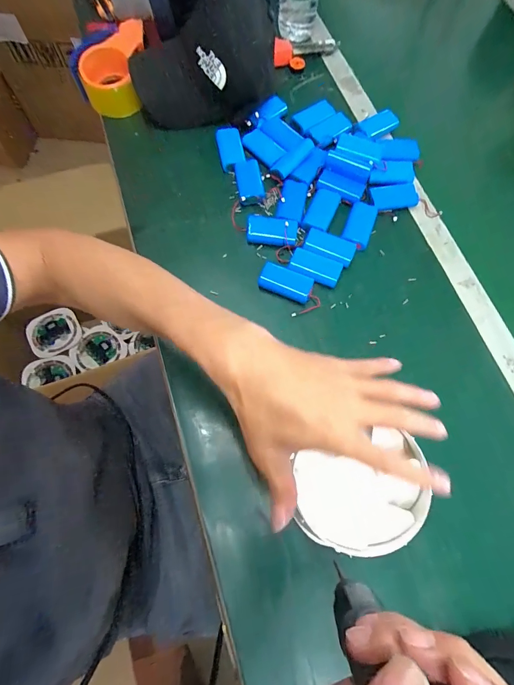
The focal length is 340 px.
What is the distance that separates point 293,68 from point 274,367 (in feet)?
1.979

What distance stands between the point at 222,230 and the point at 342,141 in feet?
0.732

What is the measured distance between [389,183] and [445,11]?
2.235ft

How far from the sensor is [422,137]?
1.030m

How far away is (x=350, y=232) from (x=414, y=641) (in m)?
0.437

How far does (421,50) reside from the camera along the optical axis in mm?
912

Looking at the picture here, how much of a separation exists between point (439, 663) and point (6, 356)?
106.2cm

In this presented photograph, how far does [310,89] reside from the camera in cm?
58.9

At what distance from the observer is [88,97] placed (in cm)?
52.2

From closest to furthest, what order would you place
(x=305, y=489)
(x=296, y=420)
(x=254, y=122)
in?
(x=296, y=420) < (x=305, y=489) < (x=254, y=122)

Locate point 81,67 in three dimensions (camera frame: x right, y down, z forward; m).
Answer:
(-0.260, -0.408, 0.511)

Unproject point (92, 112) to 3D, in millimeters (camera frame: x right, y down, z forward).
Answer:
(-266, -371, 555)

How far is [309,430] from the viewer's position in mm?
230

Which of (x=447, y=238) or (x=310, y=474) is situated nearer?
(x=310, y=474)

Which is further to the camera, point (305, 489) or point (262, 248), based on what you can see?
point (262, 248)

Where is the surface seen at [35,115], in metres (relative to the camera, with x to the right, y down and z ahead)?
(-0.361, -0.370, 0.560)

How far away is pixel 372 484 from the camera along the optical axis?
11.86 inches

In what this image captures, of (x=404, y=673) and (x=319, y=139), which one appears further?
(x=319, y=139)

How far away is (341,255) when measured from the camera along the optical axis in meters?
0.461

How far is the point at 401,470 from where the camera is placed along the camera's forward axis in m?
0.232

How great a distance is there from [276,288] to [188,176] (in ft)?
0.915

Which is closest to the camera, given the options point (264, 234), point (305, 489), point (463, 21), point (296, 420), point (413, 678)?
point (413, 678)

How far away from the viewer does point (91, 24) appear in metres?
0.595
